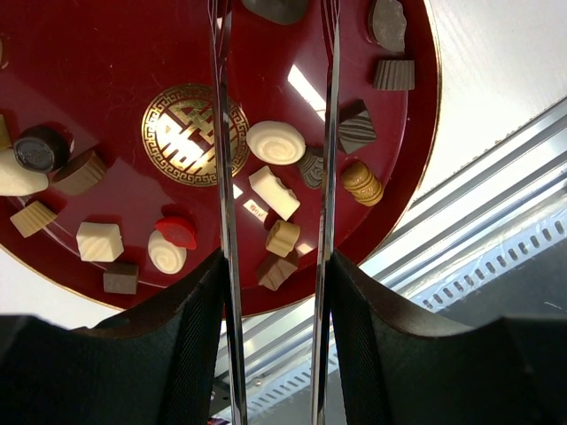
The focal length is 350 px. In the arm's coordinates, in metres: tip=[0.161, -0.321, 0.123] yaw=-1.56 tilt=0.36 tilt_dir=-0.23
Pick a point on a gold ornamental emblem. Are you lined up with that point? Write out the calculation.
Gold ornamental emblem: pixel (178, 136)
Where the gripper would land: (264, 170)
Error right in the image ≈ -0.055 m
Error up in the image ≈ 0.020 m
Image right, in the arm's axes = (cos(yaw), sin(yaw)) = (cos(-1.56), sin(-1.56)) = (0.011, -1.000)
Image up, in the arm's axes = (-sin(yaw), cos(yaw)) = (1.000, 0.011)
Move = error right × image right + error up × image up = -0.055 × (0.011, -1.000) + 0.020 × (1.000, 0.011) = (0.019, 0.055) m
Target = tip + move = (0.161, -0.321) + (0.019, 0.055) = (0.180, -0.266) m
Distance to move = √(0.019² + 0.055²) = 0.058 m
Lined up (within 0.02 m)? 0.058 ≥ 0.02, so no
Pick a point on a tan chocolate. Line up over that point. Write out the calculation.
Tan chocolate: pixel (359, 181)
Where the gripper would land: (264, 170)
Error right in the image ≈ 0.065 m
Error up in the image ≈ -0.011 m
Image right, in the arm's axes = (cos(yaw), sin(yaw)) = (cos(-1.56), sin(-1.56)) = (0.011, -1.000)
Image up, in the arm's axes = (-sin(yaw), cos(yaw)) = (1.000, 0.011)
Move = error right × image right + error up × image up = 0.065 × (0.011, -1.000) + (-0.011) × (1.000, 0.011) = (-0.010, -0.065) m
Target = tip + move = (0.161, -0.321) + (-0.010, -0.065) = (0.151, -0.386) m
Distance to move = √((-0.010)² + (-0.065)²) = 0.066 m
Lined up before moving (within 0.02 m)? 0.066 ≥ 0.02, so no
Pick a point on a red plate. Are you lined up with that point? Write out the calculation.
Red plate: pixel (87, 64)
Where the gripper would land: (264, 170)
Error right in the image ≈ -0.100 m
Error up in the image ≈ 0.064 m
Image right, in the arm's axes = (cos(yaw), sin(yaw)) = (cos(-1.56), sin(-1.56)) = (0.011, -1.000)
Image up, in the arm's axes = (-sin(yaw), cos(yaw)) = (1.000, 0.011)
Move = error right × image right + error up × image up = -0.100 × (0.011, -1.000) + 0.064 × (1.000, 0.011) = (0.063, 0.101) m
Target = tip + move = (0.161, -0.321) + (0.063, 0.101) = (0.224, -0.220) m
Distance to move = √(0.063² + 0.101²) = 0.119 m
Lined up (within 0.02 m)? 0.119 ≥ 0.02, so no
